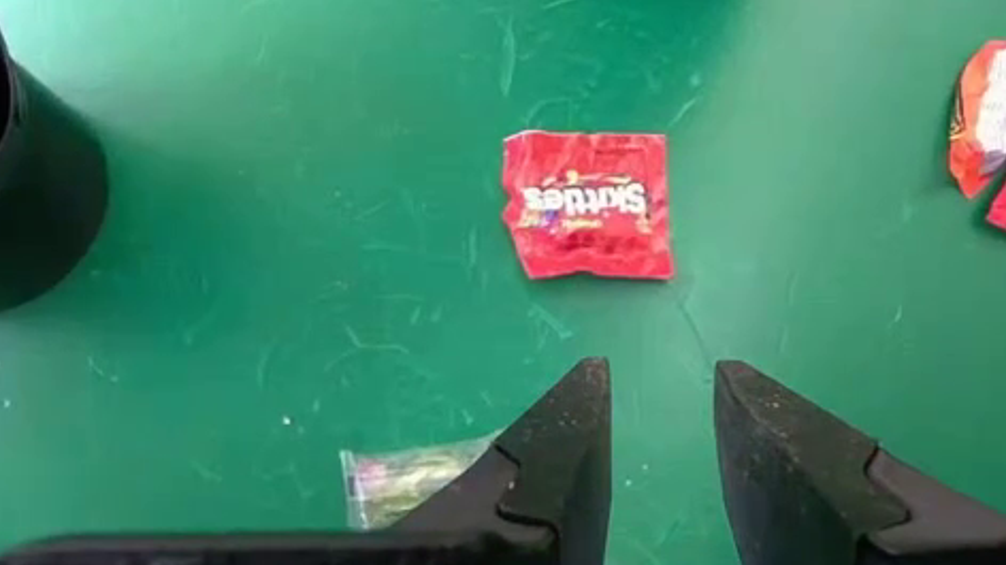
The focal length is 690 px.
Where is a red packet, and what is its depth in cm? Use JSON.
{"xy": [587, 201], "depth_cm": 32.3}
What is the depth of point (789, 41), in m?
0.358
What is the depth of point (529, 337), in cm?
32.0
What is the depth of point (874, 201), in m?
0.344
